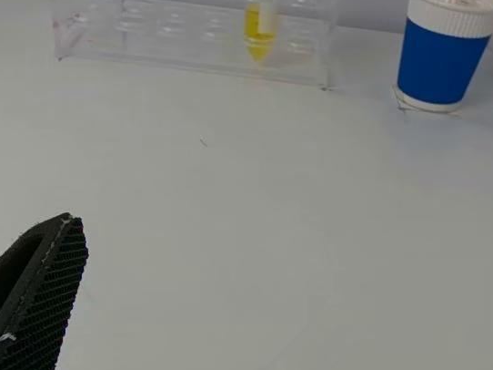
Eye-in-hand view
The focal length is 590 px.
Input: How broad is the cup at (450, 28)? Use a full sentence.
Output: The estimated width of the cup at (450, 28) is 6 cm.
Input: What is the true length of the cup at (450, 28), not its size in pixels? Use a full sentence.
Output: A ruler laid along the cup at (450, 28) would read about 9 cm.
